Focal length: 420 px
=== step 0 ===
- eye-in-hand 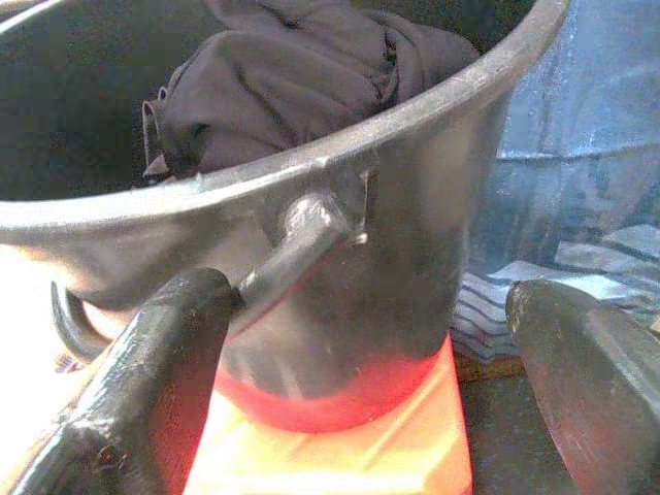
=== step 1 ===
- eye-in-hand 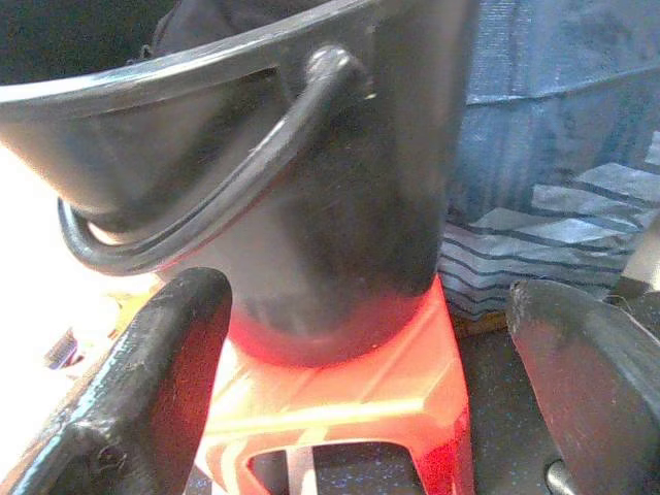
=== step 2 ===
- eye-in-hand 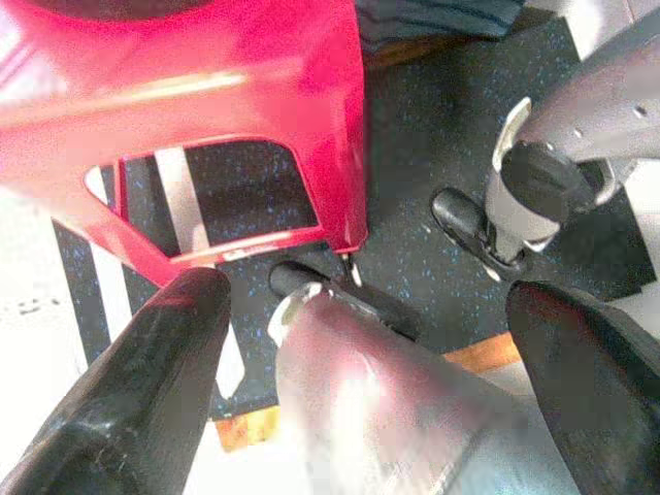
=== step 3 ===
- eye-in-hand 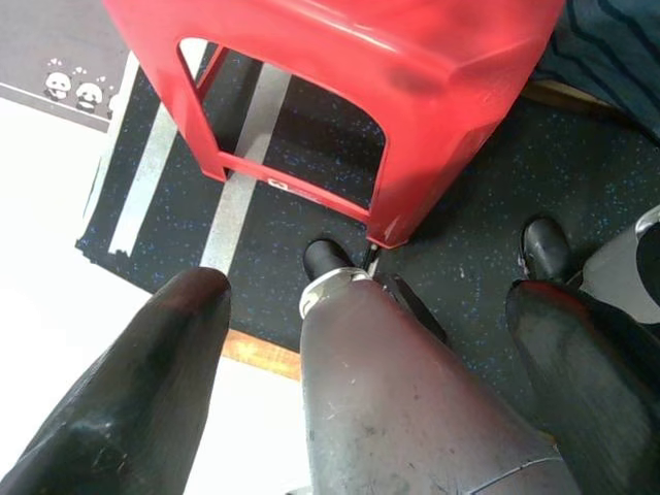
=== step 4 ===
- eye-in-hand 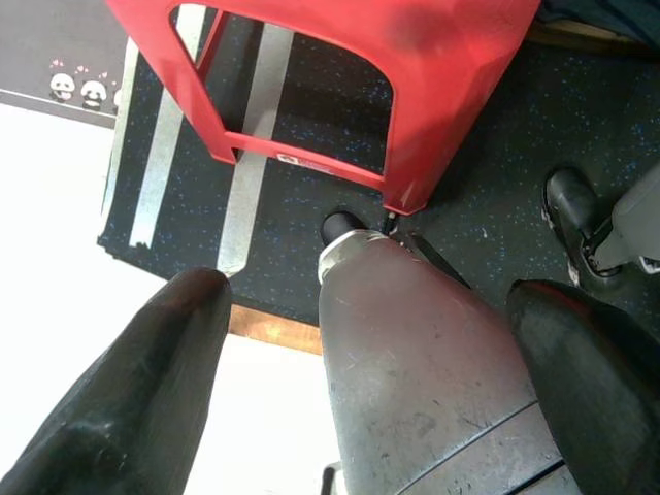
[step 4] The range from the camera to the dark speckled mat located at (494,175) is 23.7 in.
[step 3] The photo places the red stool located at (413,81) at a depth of 8.3 in.
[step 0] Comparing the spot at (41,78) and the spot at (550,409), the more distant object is the spot at (41,78).
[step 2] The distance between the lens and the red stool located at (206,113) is 9.3 in.
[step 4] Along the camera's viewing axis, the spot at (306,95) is 23.8 in out.
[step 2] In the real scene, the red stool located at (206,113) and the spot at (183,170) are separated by 18.2 in, point to point.
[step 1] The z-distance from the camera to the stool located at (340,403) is 13.5 in.
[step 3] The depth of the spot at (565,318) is 3.1 in.
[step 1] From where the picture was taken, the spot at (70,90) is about 4.7 in away.
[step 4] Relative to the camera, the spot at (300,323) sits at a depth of 26.0 in.
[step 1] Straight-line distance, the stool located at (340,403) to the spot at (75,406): 12.2 in.
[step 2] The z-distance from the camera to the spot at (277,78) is 9.2 in.
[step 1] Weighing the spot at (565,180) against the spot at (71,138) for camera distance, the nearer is the spot at (71,138).
